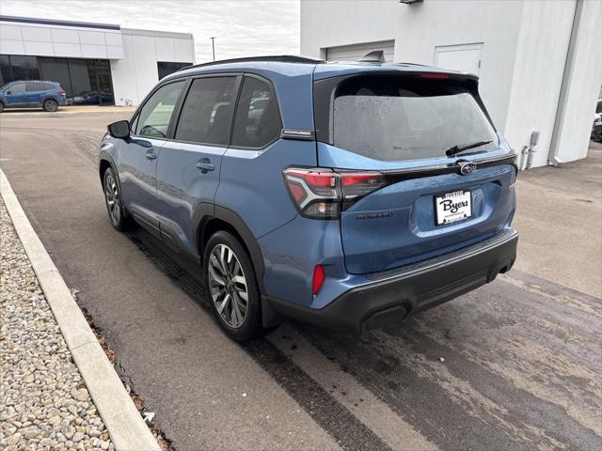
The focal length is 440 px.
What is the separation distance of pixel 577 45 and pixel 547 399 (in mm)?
9528

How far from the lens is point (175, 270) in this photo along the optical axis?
4.31m

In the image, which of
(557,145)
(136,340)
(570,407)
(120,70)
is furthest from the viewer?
(120,70)

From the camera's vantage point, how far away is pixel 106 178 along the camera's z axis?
17.7 feet

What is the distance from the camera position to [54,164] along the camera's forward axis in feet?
30.9

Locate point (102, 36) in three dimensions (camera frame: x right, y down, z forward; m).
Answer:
(-14.24, -13.63, 31.88)

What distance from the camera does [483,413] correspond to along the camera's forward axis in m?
2.51

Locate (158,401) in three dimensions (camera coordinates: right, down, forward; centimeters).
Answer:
(-81, 101, 253)

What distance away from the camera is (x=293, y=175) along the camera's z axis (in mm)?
2340

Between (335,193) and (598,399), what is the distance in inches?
81.9

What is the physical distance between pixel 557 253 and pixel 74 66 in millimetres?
35195

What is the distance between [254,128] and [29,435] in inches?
79.8

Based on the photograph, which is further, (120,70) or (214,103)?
(120,70)

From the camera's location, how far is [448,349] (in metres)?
3.13

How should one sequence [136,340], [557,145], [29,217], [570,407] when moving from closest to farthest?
[570,407], [136,340], [29,217], [557,145]

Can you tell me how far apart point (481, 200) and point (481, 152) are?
304 millimetres

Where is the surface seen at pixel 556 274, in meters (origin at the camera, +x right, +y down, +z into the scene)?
(2.62, 0.51, 4.55)

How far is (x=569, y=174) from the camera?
9.70m

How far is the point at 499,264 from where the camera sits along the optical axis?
9.68 feet

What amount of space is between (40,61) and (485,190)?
35385mm

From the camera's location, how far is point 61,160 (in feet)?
32.9

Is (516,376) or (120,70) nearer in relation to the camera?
(516,376)

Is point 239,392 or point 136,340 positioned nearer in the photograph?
point 239,392
